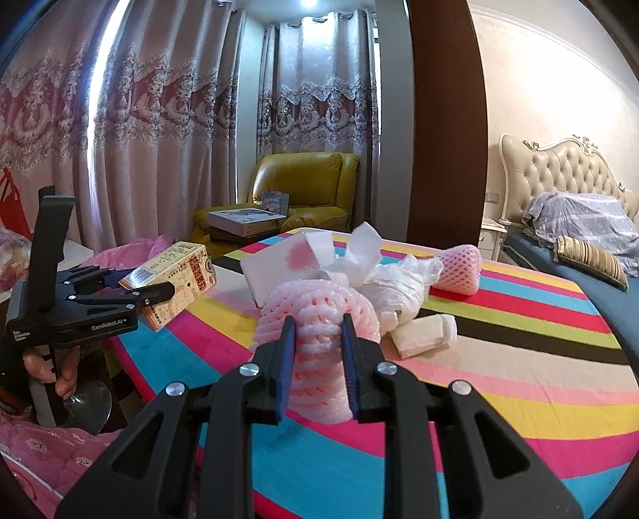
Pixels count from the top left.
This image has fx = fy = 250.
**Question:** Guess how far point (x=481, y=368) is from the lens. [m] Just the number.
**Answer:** 0.189

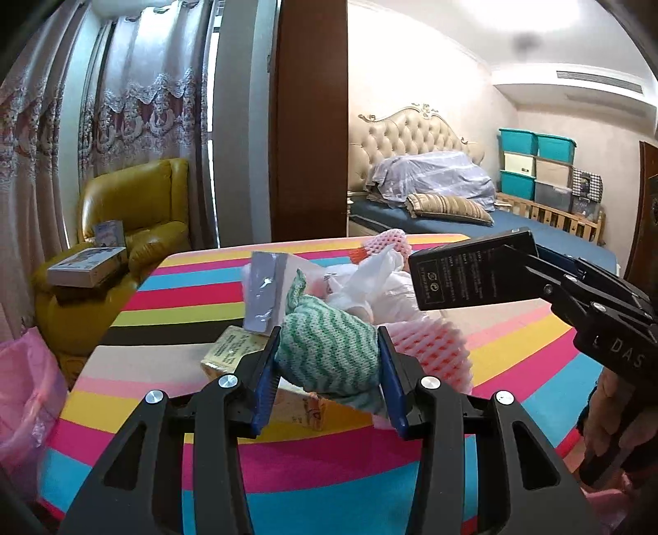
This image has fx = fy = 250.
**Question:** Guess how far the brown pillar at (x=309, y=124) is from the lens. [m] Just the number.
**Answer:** 0.717

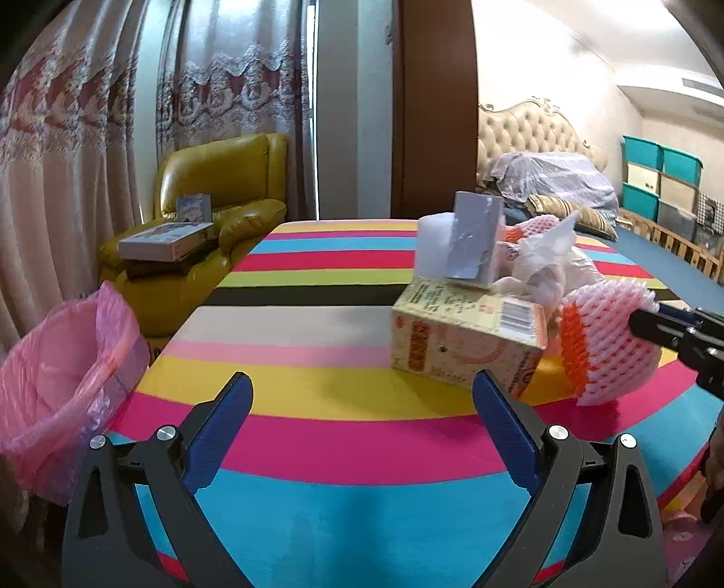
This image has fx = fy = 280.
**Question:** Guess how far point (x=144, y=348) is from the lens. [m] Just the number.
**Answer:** 0.198

